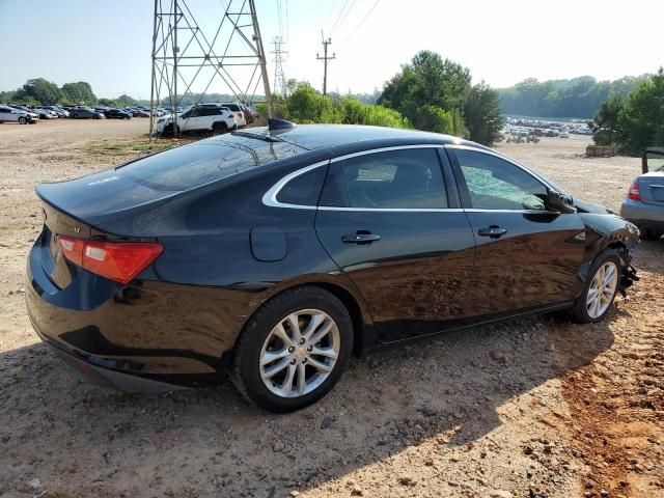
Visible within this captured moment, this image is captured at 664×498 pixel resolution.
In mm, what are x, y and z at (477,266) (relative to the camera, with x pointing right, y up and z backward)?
(998, -117, -3762)

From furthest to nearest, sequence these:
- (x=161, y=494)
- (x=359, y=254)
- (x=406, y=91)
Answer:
1. (x=406, y=91)
2. (x=359, y=254)
3. (x=161, y=494)

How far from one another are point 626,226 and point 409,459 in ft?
10.8

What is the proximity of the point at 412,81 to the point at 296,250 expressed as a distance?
51509 mm

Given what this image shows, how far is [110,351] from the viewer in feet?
8.77

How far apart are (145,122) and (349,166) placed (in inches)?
2065

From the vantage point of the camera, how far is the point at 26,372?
11.5ft

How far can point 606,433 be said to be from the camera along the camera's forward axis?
323cm

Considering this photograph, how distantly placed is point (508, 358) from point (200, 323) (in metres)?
2.42

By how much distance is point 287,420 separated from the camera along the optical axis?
314cm

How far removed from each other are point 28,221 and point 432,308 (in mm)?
6520

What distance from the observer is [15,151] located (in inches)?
750

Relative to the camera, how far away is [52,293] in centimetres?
282

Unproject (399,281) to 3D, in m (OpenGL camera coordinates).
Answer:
(0.42, -0.20, -3.40)

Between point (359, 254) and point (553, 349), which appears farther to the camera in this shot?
point (553, 349)

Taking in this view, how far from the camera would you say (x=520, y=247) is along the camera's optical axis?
3990 mm

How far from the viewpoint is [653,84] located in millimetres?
52344

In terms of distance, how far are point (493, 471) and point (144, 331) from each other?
1.89 meters

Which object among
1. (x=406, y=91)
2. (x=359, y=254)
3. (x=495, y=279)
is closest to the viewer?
(x=359, y=254)

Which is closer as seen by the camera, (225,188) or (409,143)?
(225,188)

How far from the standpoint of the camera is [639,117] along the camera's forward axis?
52.7 m

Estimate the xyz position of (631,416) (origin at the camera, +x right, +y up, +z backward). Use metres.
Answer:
(1.86, -1.04, -3.41)

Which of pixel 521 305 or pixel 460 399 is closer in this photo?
pixel 460 399
